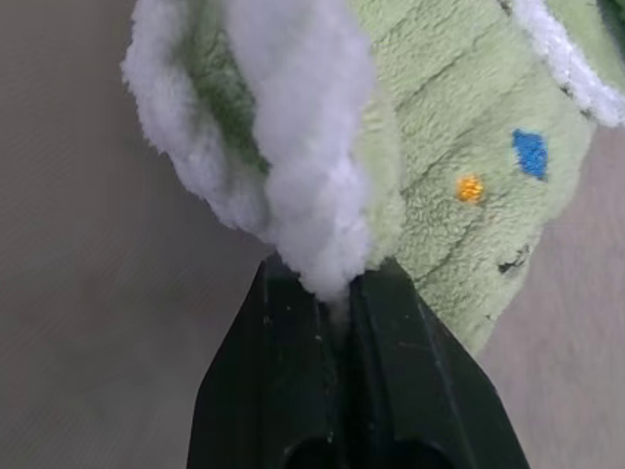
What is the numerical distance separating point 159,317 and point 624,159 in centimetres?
19.2

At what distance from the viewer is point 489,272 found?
10.8cm

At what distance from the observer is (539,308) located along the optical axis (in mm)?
176

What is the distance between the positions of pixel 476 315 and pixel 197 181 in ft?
0.18

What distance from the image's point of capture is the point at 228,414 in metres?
0.06

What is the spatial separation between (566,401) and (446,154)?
112 millimetres

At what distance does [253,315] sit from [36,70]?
0.155ft

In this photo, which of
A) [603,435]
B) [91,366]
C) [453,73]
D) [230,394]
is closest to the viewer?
[230,394]

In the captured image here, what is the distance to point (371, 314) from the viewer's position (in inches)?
2.76

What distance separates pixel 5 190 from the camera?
0.254 ft

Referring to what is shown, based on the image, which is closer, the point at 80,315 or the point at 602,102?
the point at 80,315

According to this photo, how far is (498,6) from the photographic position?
0.412 feet

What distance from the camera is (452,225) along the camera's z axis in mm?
105

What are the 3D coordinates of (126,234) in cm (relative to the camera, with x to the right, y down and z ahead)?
(-2.9, 0.0, 8.8)

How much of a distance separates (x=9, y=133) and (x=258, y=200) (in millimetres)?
37

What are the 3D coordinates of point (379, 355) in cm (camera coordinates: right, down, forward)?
(0.7, 1.3, 6.7)

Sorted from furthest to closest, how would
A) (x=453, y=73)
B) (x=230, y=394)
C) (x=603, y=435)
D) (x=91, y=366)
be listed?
1. (x=603, y=435)
2. (x=453, y=73)
3. (x=91, y=366)
4. (x=230, y=394)

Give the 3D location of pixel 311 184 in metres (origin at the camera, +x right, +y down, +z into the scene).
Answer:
(0.000, -0.006, 0.069)

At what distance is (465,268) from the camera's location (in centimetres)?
10.5

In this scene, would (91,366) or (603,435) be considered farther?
(603,435)

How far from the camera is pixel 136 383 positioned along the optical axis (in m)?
0.09

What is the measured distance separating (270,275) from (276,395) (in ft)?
0.06
